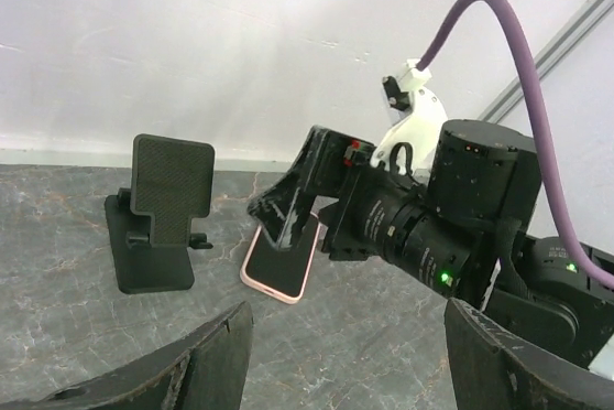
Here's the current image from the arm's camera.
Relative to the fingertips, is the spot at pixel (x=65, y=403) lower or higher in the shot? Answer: lower
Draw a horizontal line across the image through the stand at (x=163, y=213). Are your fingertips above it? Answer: no
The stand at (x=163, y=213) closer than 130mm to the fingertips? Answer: no
